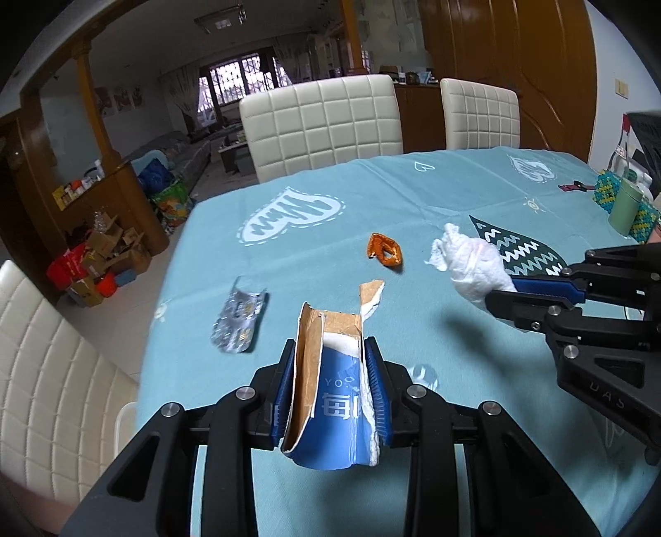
Q1. Kindly provide the distance between pixel <493, 223> and pixel <382, 417>. (in millimeters) Leave out the unit.
A1. 342

Q2. What's the 3D distance pixel <134, 303> to pixel <470, 137> in millimeters? Leave out the unit.
A2. 2192

Q3. i need the depth for pixel <493, 223>
(in millimeters) Leave out the unit.
A3. 306

Q4. I want to know how far pixel <222, 329> is from the camera. (in millimeters) Leave out the unit.
A4. 219

Q5. what depth is pixel <269, 352> at
(in millimeters) Leave out the unit.
A5. 218

Q6. Pixel <134, 303> closer than 3000 mm to the lens? (yes/no)
A6. yes

